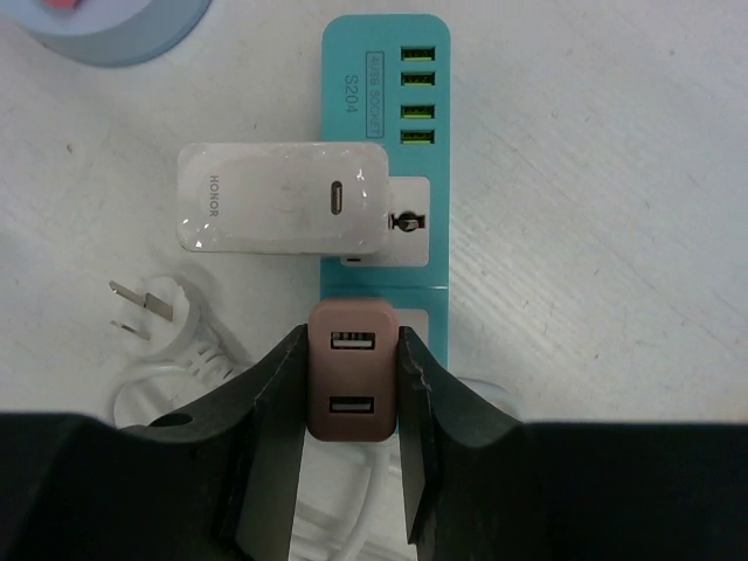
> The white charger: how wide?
1.1 inches
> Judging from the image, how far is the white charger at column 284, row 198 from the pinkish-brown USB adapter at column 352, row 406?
2.3 inches
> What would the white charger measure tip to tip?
2.1 inches
